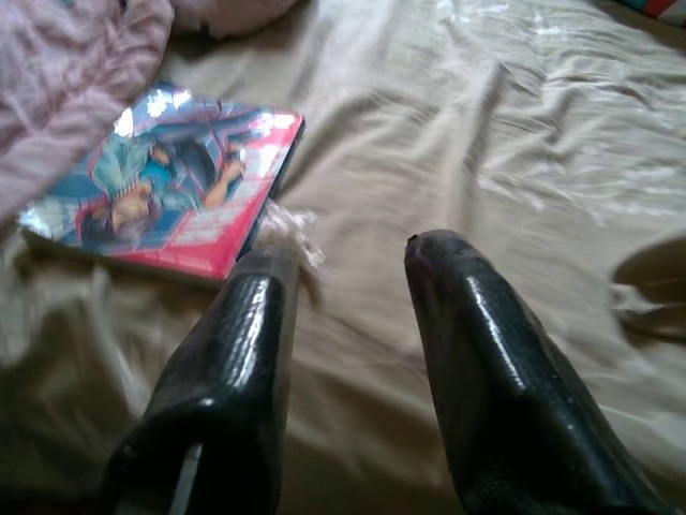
Q1. Is the camera more than 200 mm away from the surface at x=468, y=206? True or false?
A1. true

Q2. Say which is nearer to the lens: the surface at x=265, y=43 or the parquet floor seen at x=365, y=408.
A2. no parquet floor visible

